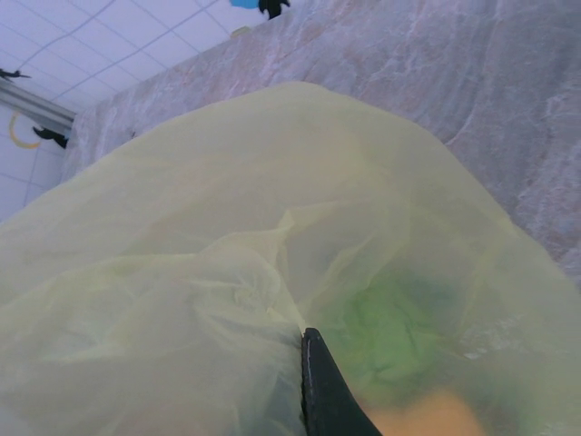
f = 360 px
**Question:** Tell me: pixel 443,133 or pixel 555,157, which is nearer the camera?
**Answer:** pixel 555,157

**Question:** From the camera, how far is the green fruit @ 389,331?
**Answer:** 23.4 cm

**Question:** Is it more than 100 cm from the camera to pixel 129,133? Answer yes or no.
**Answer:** no

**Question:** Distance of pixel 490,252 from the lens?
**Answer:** 22.5 cm

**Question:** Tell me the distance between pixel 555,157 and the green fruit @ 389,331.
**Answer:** 15.1 cm

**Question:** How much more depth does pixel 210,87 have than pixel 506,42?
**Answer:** 20.8 cm

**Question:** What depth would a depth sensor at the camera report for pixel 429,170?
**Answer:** 25.8 cm

